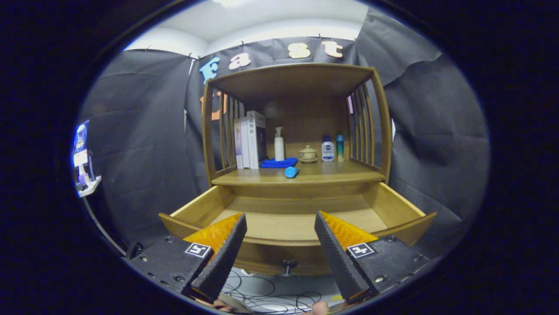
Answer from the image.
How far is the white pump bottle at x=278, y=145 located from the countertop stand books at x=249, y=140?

6.1 inches

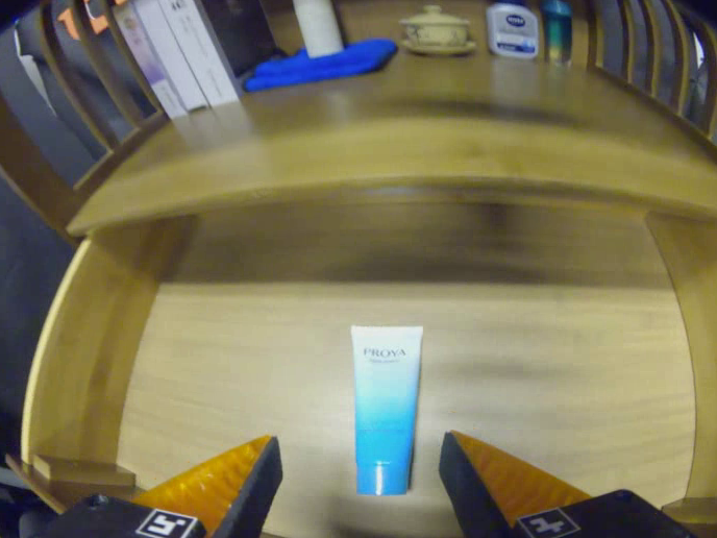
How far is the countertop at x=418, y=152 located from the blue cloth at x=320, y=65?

8.5 inches

